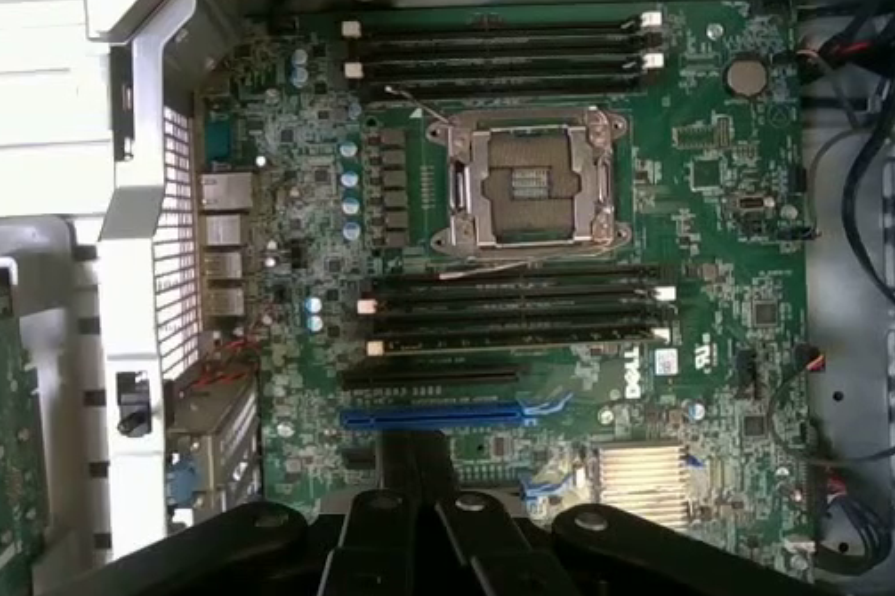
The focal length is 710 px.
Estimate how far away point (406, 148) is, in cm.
35.4
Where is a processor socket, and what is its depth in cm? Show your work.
Location: (529, 169)
Edges: (448, 185), (612, 181)
Size in the image = √((612 − 448)² + (185 − 181)²) = 164 px
Real size ≈ 8.2 cm
Depth = focal length × real size / size in the image = 710 × 8.2 / 164 = 35.5 cm
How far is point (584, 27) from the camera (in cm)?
35.1
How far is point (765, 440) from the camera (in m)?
0.360
